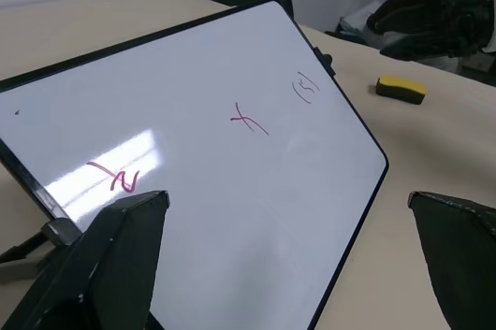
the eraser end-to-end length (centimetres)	7.2
